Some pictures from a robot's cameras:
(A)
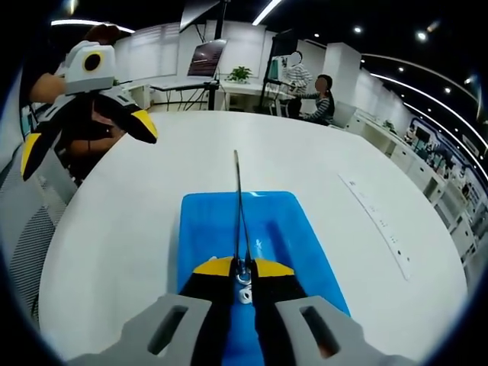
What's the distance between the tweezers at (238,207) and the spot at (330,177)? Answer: 26 cm
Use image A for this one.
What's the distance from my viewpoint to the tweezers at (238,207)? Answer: 18 cm
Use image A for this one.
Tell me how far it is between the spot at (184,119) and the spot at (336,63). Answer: 418 cm
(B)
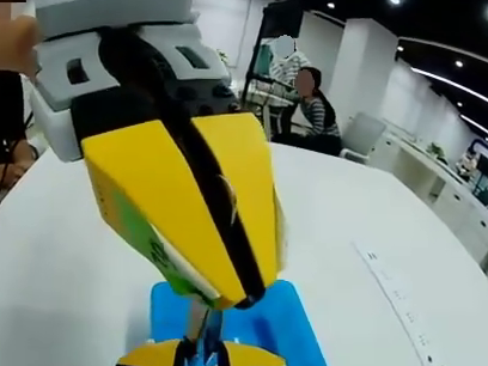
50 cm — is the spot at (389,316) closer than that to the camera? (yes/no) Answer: yes
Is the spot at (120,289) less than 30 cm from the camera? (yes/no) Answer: yes
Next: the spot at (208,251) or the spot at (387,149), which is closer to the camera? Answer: the spot at (208,251)
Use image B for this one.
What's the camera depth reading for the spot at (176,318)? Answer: 19 cm
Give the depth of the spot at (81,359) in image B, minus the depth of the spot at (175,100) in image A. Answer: -350 cm
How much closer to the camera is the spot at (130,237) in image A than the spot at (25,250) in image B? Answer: 5 cm
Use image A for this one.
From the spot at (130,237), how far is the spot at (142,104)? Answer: 416 cm
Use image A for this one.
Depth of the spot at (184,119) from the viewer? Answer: 50 cm
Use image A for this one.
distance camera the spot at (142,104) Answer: 294 cm
